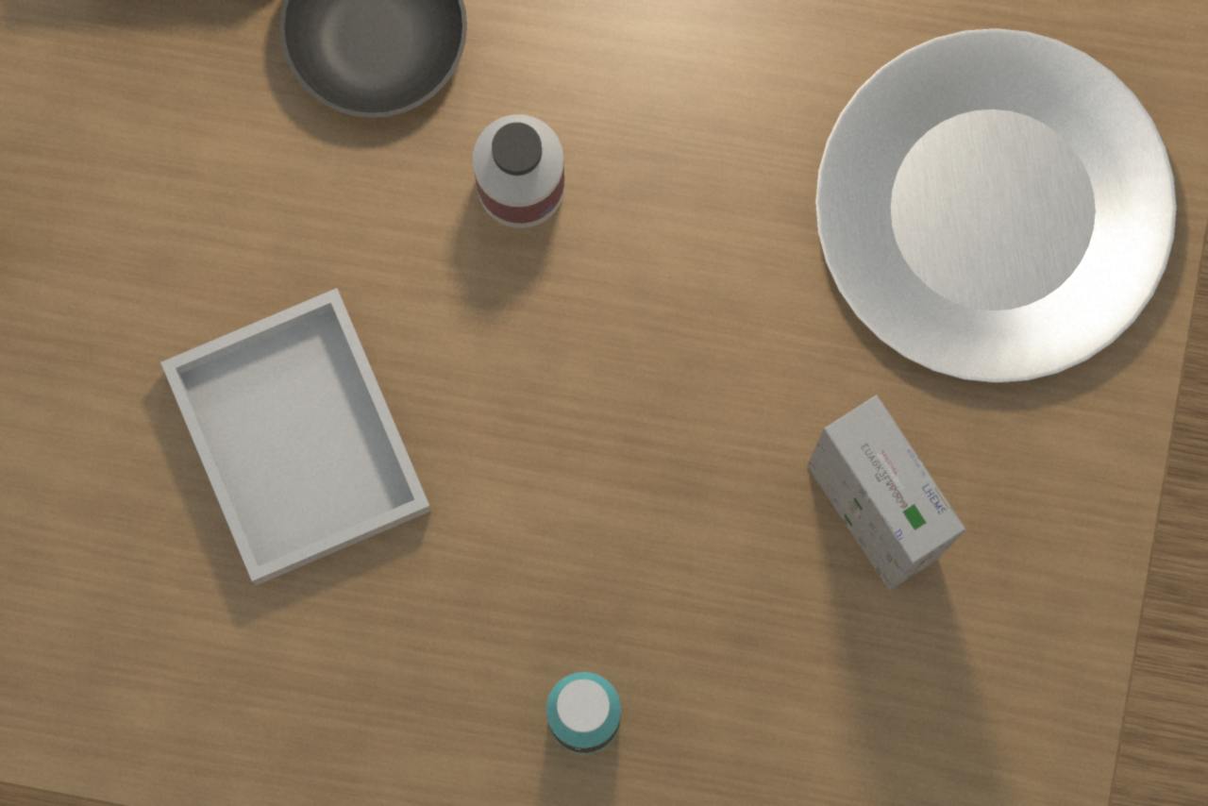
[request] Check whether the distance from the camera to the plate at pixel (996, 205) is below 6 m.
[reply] Yes
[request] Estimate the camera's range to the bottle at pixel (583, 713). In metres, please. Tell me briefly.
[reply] That's 2.05 m.
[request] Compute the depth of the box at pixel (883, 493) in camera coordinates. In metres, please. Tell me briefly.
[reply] 2.03 m, roughly.
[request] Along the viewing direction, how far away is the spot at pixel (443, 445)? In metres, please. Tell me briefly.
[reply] 2.21 m, roughly.
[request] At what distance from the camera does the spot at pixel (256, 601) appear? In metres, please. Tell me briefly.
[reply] Estimated at 2.19 m.
